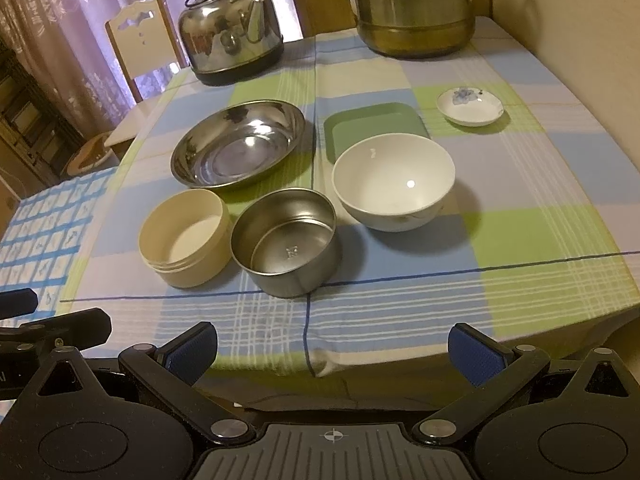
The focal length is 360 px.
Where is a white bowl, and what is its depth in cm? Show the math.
Location: (393, 181)
Edge pixels: (332, 182), (454, 182)
Apparent size = 454 − 332 = 122 px
Actual size ≈ 12.0 cm
Distance = focal length × actual size / apparent size = 360 × 12.0 / 122 = 35.4 cm
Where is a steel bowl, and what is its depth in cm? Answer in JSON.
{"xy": [284, 241], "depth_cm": 39.1}
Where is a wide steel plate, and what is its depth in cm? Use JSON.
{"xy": [238, 142], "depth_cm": 52.6}
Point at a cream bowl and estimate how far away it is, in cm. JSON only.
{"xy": [184, 236], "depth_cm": 43.1}
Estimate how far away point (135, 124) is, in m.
1.45
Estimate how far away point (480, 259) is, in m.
0.33
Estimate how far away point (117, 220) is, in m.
0.48
